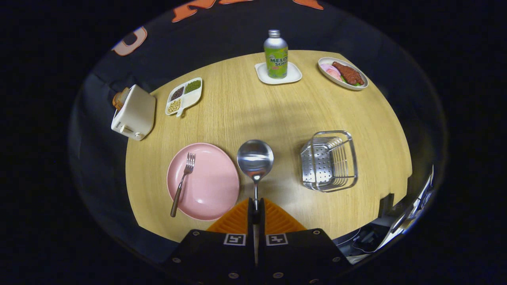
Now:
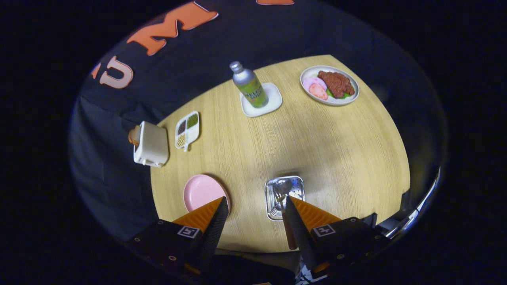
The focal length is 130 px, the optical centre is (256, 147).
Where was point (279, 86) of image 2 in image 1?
[297, 65]
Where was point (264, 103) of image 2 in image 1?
[284, 75]
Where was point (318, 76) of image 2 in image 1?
[333, 65]
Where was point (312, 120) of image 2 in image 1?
[331, 96]
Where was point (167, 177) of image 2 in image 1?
[147, 151]
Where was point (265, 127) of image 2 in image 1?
[285, 95]
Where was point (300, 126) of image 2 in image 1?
[320, 99]
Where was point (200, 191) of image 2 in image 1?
[191, 167]
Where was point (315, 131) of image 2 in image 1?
[334, 105]
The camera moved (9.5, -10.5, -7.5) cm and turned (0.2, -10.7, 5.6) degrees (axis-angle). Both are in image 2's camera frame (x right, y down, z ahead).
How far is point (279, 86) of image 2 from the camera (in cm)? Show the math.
Match in image 1: (297, 65)
Lens distortion: too large to triangulate
Depth by eye ≈ 40.6 cm
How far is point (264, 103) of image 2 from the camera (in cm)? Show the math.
Match in image 1: (284, 75)
Lens distortion: too large to triangulate
Depth by eye ≈ 37.9 cm
